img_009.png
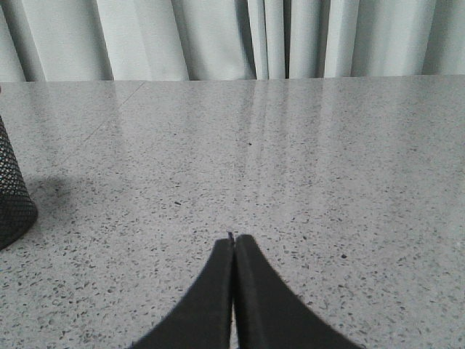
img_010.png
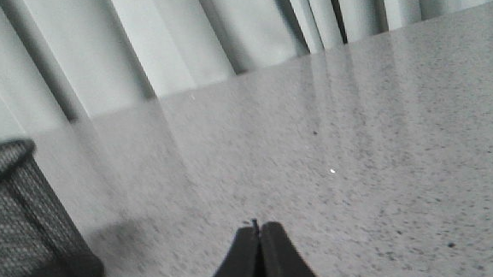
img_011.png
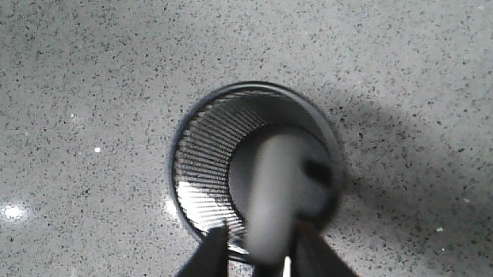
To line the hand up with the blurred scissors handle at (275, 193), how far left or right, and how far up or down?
0.4 cm right, then 1.6 cm up
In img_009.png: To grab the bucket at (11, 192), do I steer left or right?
Left
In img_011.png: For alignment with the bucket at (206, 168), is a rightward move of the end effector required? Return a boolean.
False
